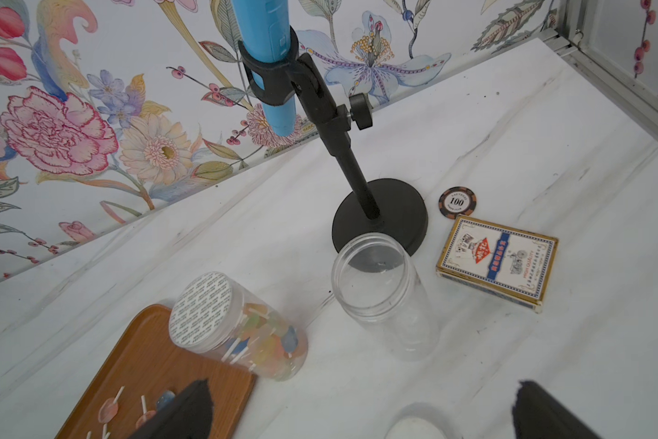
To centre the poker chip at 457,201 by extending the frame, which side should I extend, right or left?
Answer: right
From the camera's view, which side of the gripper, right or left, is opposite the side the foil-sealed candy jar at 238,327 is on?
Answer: right
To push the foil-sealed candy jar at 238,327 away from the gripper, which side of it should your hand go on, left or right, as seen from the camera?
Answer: right
